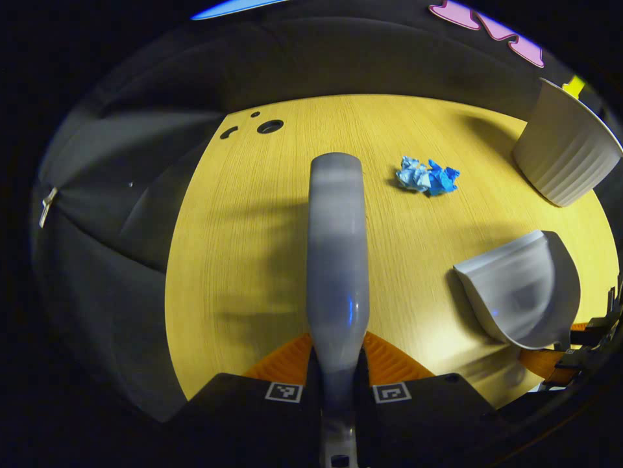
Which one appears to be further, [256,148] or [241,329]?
[256,148]

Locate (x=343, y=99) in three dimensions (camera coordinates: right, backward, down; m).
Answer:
(0.062, -0.387, -0.360)

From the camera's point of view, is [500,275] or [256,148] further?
[256,148]

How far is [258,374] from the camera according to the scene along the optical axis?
0.260 ft

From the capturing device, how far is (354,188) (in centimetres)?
12.5

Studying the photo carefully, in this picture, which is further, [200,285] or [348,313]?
[200,285]

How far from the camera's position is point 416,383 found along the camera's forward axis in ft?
0.187

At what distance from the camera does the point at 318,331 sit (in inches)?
3.87

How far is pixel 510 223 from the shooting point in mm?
203

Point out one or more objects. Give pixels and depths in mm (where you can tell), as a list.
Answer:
- desktop (235, 259): 240 mm
- ribbed white garbage bin (564, 154)
- crumpled blue paper (427, 177): 222 mm
- broom (337, 247): 109 mm

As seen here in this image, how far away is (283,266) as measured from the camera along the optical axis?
9.00 inches

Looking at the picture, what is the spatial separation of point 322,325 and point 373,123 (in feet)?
1.262

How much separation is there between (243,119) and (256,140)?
0.136 m

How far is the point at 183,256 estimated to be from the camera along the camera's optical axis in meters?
0.255

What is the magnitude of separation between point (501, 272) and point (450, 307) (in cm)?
9.4

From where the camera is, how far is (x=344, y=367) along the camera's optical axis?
3.53 inches

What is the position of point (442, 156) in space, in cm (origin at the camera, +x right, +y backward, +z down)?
(21.3, -27.4, -15.1)

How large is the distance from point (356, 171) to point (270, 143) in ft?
0.865
